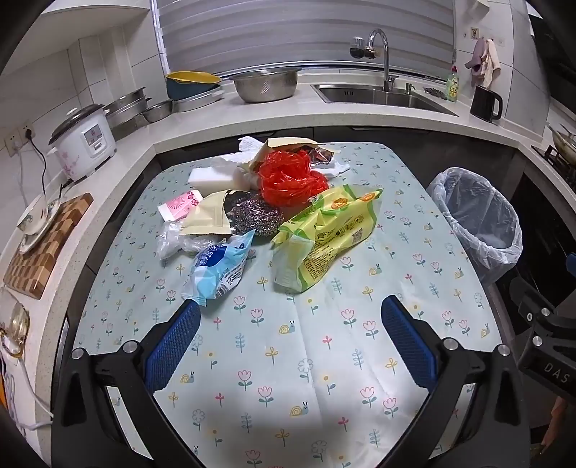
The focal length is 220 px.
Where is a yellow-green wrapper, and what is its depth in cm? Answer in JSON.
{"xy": [324, 234], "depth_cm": 26.1}
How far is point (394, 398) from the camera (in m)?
0.167
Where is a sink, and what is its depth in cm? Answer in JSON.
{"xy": [382, 95], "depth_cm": 88.3}
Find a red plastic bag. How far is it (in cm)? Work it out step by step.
Position in the image: (288, 178)
Opposite edges: (262, 197), (310, 161)
Apparent span = sqrt((310 - 262)^2 + (197 - 161)^2) = 60 px
Physical span ≈ 8.6 cm
Distance = focal length * physical span / apparent span = 220 * 8.6 / 60 = 31.5 cm
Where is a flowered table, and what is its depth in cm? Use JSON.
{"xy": [288, 360], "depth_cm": 21.5}
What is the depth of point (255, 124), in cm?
56.4
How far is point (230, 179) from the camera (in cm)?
35.5
